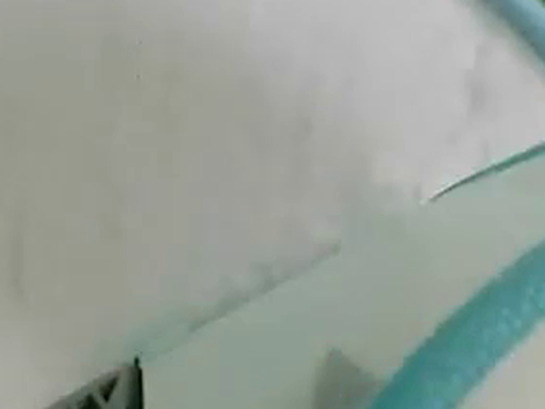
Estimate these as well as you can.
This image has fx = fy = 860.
Query: Between pixel (367, 317) and pixel (544, 408), how far is it in mm? Leave out the unit.
Result: 89
Query: How far is pixel (118, 54) from where the picture was taken in mm? Leave out the unit.
Result: 307
Query: Determine whether pixel (331, 166) is located at a distance greater than 200 mm from the camera. Write 1 for yes and 0 for no.
Result: 1
